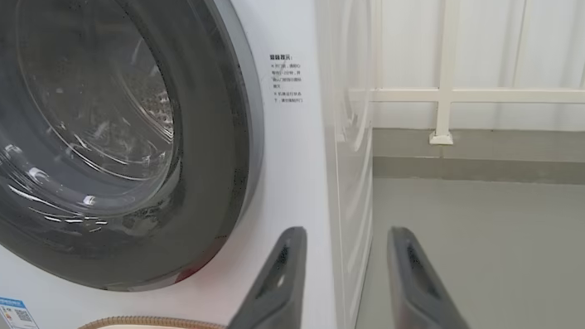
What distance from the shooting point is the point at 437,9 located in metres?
1.253

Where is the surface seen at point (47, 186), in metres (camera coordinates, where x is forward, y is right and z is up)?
(0.567, -0.323, -0.031)

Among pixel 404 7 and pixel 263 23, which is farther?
pixel 404 7

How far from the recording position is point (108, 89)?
0.518 m

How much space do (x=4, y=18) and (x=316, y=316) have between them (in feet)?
1.696

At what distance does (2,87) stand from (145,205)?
248 millimetres

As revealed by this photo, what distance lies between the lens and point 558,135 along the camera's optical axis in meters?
1.258

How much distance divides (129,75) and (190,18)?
166 millimetres

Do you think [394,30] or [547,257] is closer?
[547,257]

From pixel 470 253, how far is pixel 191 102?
0.729 m

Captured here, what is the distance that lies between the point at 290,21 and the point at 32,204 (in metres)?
0.424

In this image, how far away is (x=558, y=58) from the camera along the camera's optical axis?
119.1 cm

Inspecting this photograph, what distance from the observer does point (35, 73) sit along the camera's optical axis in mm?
545

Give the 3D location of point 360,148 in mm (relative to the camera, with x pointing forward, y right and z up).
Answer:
(662, 111, 25)

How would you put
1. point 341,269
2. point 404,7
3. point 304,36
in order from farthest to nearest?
point 404,7 > point 341,269 > point 304,36

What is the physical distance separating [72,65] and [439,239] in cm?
79.5

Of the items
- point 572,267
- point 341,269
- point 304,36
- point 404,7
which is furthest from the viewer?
point 404,7

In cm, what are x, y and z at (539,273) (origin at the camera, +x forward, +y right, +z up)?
(78.0, 51.4, -22.5)

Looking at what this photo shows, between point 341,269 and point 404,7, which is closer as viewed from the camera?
point 341,269

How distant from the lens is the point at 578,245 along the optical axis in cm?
84.6

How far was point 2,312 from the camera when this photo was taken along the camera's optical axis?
710 millimetres

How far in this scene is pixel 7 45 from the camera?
0.537 meters

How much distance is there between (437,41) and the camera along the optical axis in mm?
1284
